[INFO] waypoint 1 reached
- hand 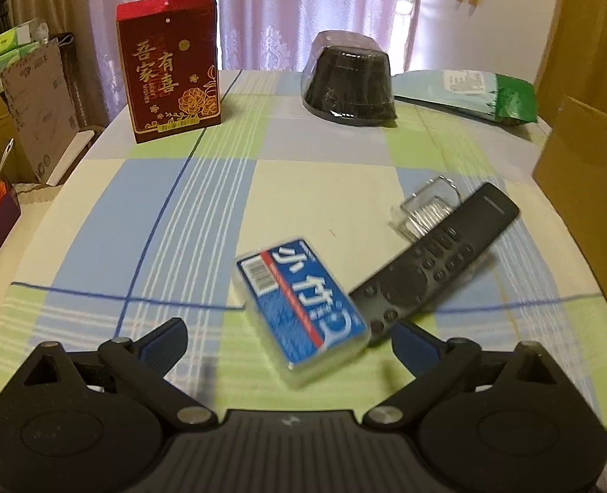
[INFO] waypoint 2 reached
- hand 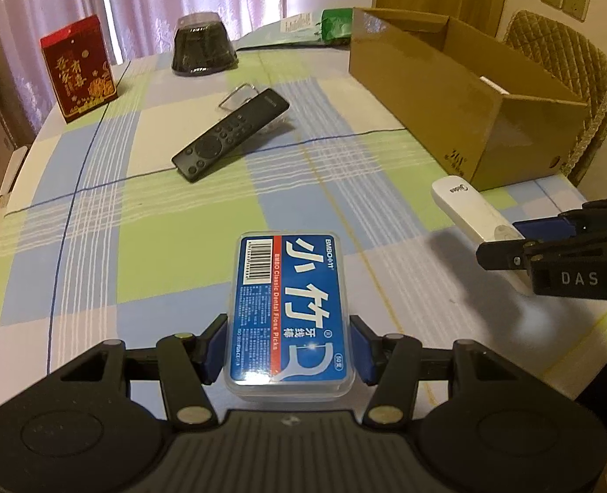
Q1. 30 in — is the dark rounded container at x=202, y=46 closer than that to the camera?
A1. Yes

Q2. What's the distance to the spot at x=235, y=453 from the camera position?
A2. 1.9 in

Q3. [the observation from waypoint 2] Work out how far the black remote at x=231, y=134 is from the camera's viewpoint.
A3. 13.8 in

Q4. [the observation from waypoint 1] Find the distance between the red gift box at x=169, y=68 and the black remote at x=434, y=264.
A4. 12.3 in

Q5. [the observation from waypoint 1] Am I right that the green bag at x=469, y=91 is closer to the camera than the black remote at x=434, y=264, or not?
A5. No

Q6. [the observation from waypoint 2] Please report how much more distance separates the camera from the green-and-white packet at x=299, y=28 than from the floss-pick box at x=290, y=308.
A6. 17.6 in

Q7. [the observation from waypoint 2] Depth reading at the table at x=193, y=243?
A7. 11.3 in

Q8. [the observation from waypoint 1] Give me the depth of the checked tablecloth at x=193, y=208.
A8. 10.6 in

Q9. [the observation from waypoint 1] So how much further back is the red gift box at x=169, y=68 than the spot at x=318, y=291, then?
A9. 3.8 in

